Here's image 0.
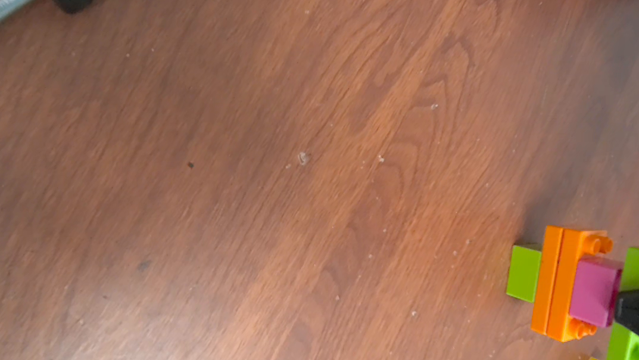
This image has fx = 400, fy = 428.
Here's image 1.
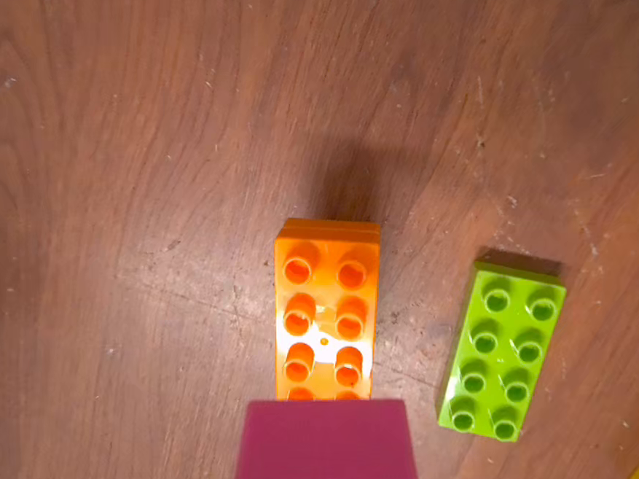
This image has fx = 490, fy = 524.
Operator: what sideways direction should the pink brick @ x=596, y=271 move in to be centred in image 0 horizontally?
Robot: Left
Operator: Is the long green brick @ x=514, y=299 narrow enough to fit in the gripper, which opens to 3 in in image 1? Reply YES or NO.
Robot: YES
